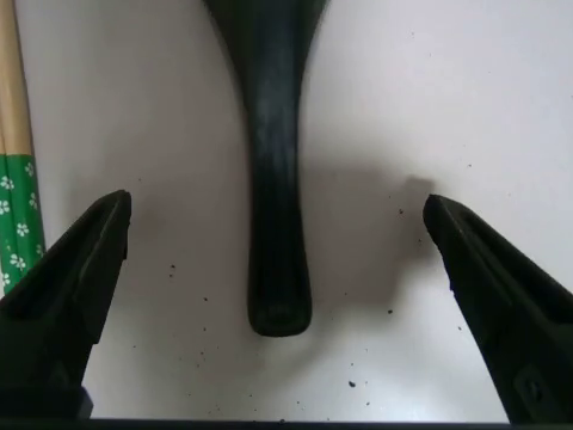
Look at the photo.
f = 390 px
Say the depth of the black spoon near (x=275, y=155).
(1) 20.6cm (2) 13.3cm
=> 2
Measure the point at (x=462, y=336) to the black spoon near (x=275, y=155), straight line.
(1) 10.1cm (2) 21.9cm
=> 1
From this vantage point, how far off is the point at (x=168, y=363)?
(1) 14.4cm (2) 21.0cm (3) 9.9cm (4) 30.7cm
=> 1
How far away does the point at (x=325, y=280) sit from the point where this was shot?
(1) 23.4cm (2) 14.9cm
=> 2
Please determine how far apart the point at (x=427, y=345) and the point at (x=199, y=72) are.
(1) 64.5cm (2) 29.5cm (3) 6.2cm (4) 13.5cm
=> 4
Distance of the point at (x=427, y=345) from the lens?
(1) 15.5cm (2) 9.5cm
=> 1
